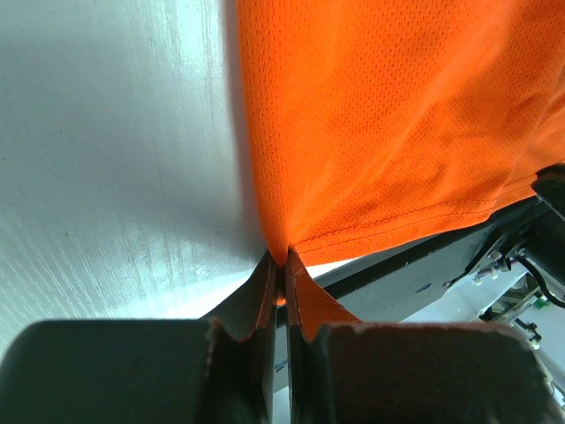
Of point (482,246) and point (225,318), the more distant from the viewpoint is point (482,246).
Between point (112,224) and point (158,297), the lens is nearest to point (112,224).
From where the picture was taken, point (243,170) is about 0.102 m away.
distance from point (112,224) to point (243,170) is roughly 0.039 m
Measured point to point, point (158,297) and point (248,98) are 0.080 m apart.
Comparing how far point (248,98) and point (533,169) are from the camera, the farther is point (533,169).
